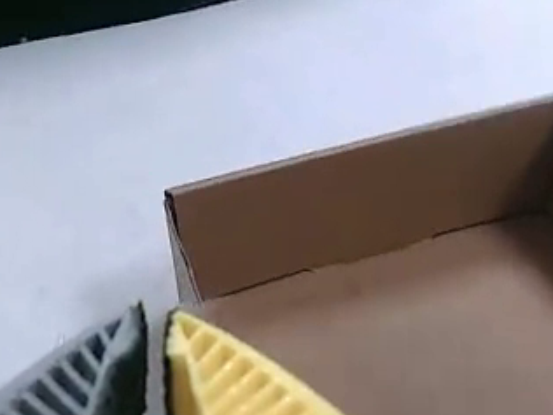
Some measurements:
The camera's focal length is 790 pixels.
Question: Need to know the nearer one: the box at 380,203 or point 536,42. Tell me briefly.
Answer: Closer: the box at 380,203

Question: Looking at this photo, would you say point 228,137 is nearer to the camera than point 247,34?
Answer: Yes

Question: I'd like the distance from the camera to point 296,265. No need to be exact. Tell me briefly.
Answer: Looks like 33 cm.

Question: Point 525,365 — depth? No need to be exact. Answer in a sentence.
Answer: It's roughly 31 cm from the lens.

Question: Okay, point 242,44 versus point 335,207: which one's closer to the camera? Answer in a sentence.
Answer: Point 335,207 is closer to the camera.

